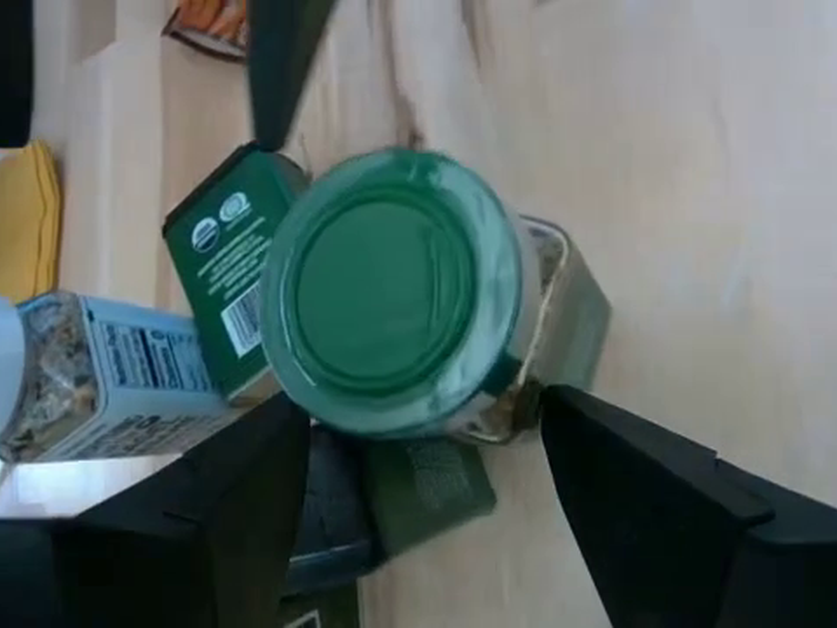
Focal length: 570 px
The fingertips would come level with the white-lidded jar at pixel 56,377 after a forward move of 4.3cm.
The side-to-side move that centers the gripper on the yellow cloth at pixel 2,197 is 22.5cm left.
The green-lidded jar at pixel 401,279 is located 3.6cm from the end effector's fingertips.
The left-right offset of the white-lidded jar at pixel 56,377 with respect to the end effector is 9.5cm left.
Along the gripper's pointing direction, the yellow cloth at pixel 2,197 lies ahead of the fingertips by 23.9cm.
